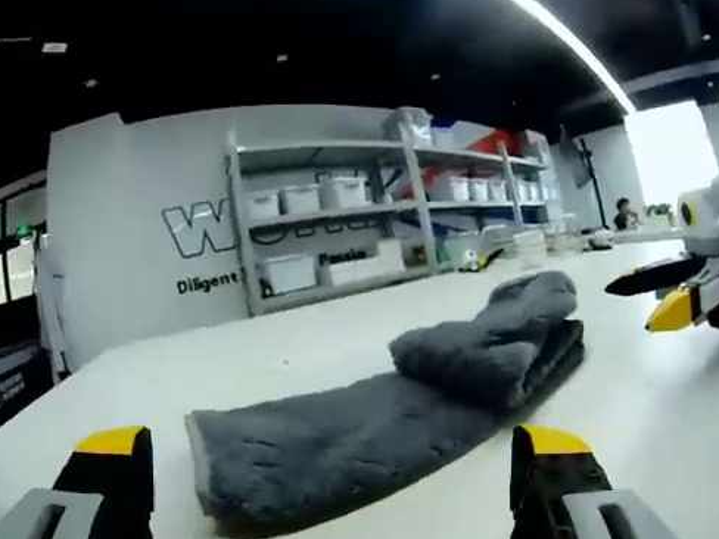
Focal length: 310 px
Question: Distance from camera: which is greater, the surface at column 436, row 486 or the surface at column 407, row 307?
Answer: The surface at column 407, row 307

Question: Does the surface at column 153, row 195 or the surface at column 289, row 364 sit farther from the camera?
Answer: The surface at column 153, row 195

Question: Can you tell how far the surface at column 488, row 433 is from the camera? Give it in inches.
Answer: Around 7.1 inches

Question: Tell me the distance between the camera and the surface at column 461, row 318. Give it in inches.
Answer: Around 20.3 inches

